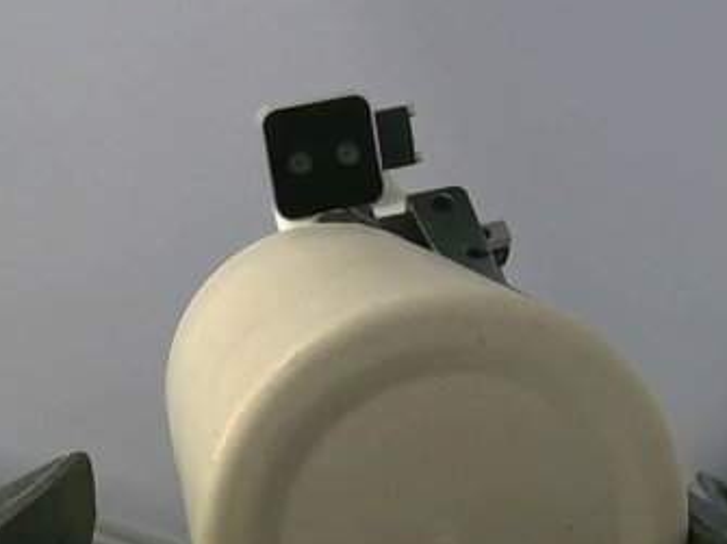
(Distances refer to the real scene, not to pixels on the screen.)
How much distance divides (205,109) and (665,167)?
1.114 ft

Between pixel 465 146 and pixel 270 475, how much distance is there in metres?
0.56

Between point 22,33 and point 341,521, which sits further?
point 22,33

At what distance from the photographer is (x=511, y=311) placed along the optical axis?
0.10 meters

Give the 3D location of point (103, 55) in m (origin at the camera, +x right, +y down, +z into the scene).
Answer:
(-0.182, -0.150, 0.610)

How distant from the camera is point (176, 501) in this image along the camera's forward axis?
78.2cm

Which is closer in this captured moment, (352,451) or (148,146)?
(352,451)

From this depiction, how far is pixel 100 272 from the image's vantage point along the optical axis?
2.236ft

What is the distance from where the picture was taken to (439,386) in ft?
0.32

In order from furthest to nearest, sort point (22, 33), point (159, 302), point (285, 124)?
point (159, 302) > point (22, 33) > point (285, 124)

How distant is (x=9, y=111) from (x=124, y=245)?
4.96 inches

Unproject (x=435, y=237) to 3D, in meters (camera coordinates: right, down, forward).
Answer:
(0.023, -0.011, 0.276)

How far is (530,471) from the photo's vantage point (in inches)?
3.86

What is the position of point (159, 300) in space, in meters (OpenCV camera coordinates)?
(-0.166, 0.023, 0.692)

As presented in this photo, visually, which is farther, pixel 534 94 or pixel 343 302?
pixel 534 94

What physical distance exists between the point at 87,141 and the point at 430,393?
590mm

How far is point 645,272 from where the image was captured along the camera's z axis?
0.68 meters

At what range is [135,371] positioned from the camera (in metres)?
0.72

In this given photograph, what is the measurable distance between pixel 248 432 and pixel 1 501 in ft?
0.15

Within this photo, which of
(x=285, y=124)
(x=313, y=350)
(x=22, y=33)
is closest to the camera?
(x=313, y=350)

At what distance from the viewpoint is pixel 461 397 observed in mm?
97

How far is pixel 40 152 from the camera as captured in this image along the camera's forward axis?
64.0 centimetres
